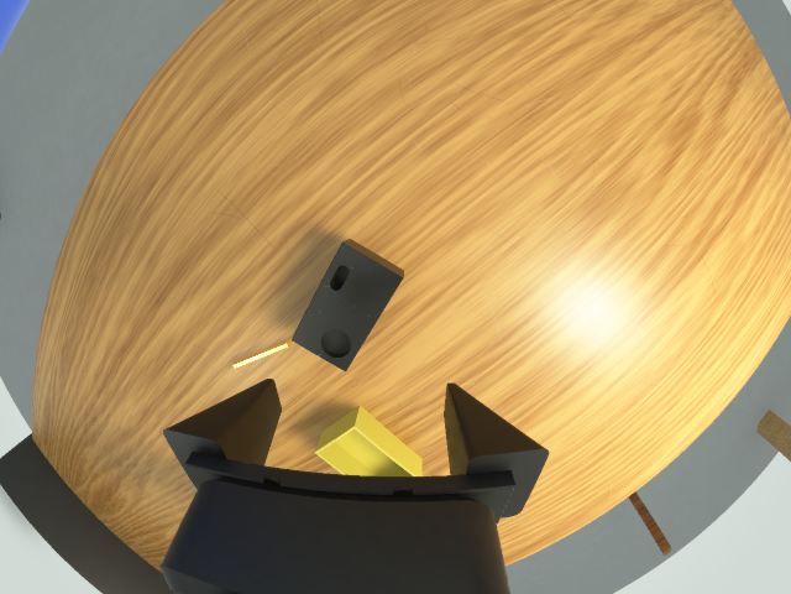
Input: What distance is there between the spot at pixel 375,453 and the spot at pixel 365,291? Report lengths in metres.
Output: about 0.16 meters
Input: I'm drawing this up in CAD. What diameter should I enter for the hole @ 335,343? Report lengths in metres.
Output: about 0.02 meters
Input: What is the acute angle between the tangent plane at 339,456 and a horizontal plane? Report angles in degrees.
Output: about 89 degrees
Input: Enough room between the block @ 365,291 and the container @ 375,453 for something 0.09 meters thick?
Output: no
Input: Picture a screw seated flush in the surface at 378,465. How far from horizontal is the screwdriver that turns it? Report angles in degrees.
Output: about 89 degrees
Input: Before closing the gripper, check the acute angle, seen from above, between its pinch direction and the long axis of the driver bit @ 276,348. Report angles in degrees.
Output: about 23 degrees
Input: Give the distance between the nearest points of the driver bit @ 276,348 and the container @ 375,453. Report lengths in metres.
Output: about 0.07 meters
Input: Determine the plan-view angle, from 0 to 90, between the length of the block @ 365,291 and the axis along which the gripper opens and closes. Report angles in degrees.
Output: about 59 degrees
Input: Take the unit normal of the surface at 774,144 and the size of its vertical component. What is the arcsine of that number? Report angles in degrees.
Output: about 90 degrees
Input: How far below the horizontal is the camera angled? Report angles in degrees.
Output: about 75 degrees
